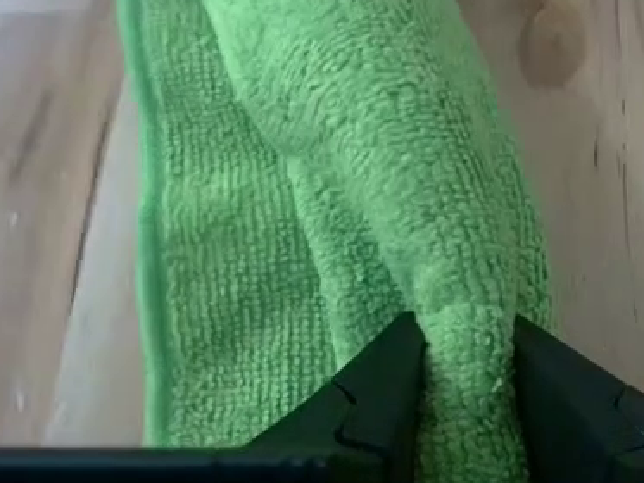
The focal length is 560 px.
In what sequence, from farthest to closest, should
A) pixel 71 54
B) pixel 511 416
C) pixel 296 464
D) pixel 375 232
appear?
pixel 71 54 > pixel 375 232 > pixel 511 416 > pixel 296 464

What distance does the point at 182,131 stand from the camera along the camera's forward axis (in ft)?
0.452

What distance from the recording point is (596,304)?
0.357ft

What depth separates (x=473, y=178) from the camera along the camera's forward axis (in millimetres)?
105

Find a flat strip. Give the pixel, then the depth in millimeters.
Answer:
(208, 275), 124 millimeters

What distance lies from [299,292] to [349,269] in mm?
13

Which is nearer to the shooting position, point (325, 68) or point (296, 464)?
point (296, 464)

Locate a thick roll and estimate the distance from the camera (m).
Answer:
(363, 102), 0.113 m

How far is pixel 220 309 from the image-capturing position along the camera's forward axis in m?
0.122

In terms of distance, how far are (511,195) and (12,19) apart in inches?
5.13

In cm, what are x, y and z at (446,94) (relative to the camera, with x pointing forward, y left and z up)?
(11.1, -2.5, 3.0)

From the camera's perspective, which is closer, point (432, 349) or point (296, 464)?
point (296, 464)

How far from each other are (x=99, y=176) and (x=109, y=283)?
0.086 feet

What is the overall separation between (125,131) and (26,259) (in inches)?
1.40

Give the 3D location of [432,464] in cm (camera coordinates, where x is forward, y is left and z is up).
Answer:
(8.5, -1.7, -3.5)

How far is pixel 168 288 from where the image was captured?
0.407ft

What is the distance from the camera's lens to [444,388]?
8.8 centimetres

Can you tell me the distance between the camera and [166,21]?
147 millimetres

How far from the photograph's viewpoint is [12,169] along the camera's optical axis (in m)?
0.138
